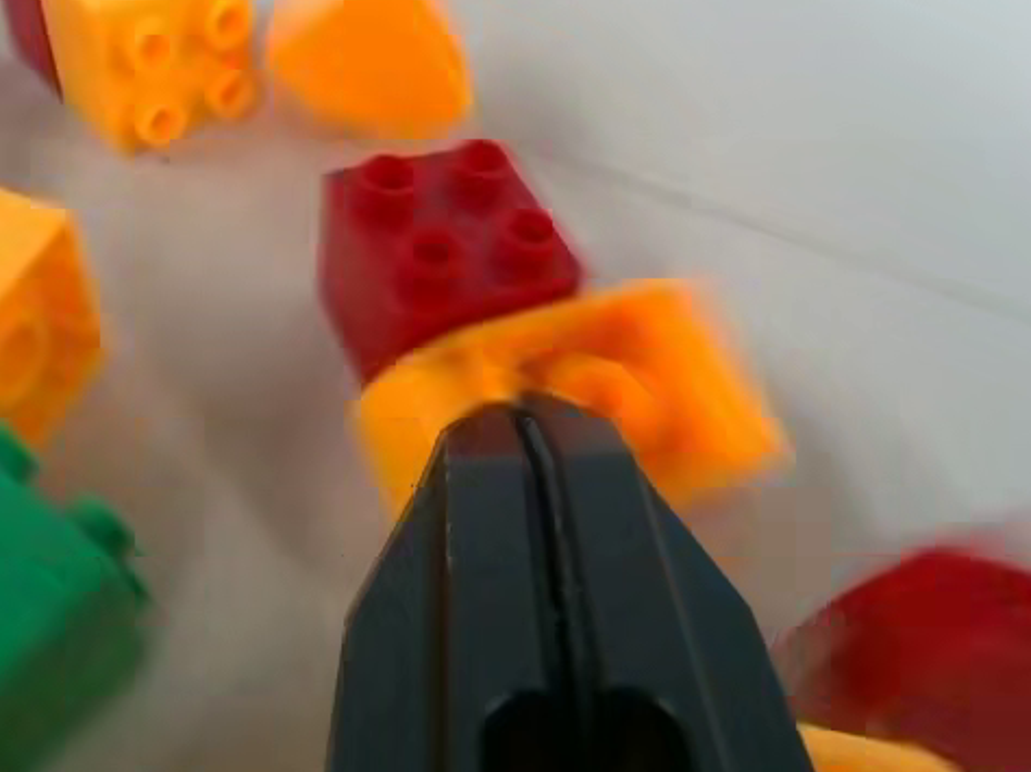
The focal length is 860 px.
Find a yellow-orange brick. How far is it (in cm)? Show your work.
Pixel: (146, 11)
Endpoints: (54, 58), (250, 9)
Size in the image = √((250 − 54)² + (58 − 9)²) = 202 px
Real size ≈ 3.4 cm
Depth = focal length × real size / size in the image = 860 × 3.4 / 202 = 14.5 cm
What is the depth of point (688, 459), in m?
0.111
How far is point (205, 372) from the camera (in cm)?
13.0
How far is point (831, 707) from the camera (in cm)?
10.0
